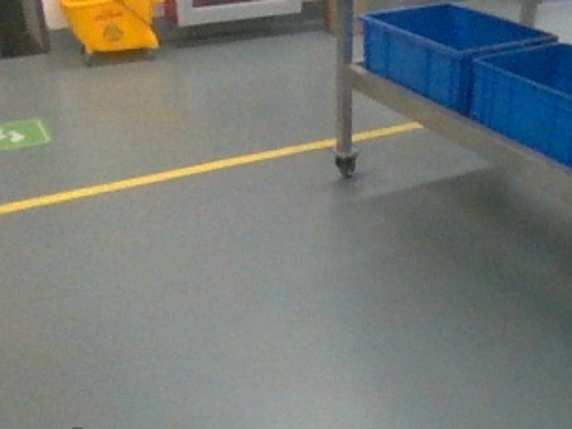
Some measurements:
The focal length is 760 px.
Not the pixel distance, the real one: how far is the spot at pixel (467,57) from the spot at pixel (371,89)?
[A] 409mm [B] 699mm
[A]
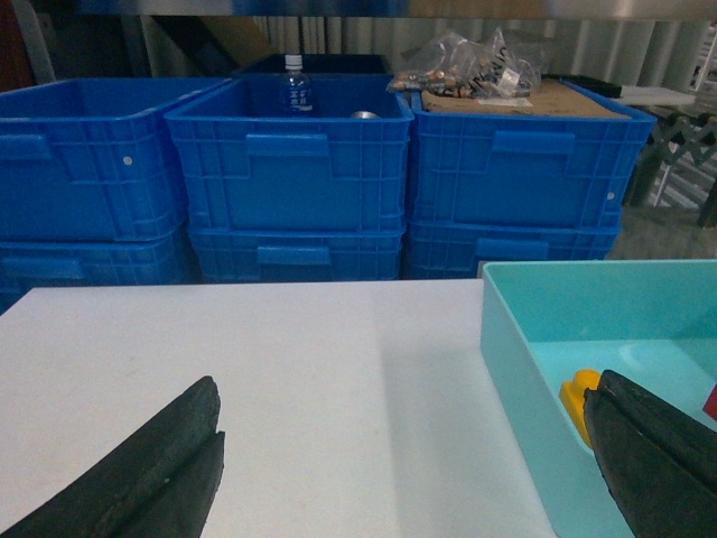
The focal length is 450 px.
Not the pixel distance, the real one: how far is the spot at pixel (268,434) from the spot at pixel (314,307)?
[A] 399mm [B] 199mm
[B]
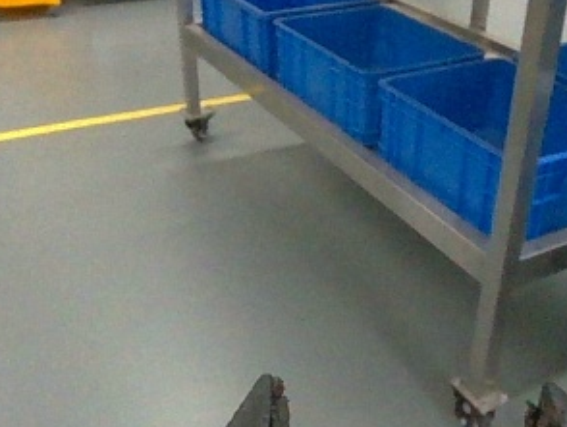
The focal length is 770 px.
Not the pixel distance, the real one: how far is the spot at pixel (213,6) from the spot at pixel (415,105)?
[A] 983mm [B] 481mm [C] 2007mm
[A]
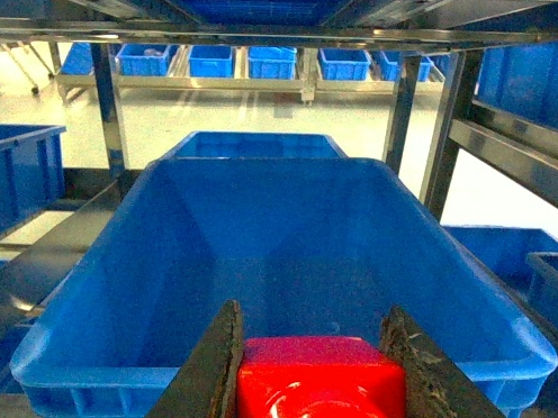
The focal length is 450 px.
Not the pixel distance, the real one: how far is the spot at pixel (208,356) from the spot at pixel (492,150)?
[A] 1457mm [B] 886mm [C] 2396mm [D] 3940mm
[B]
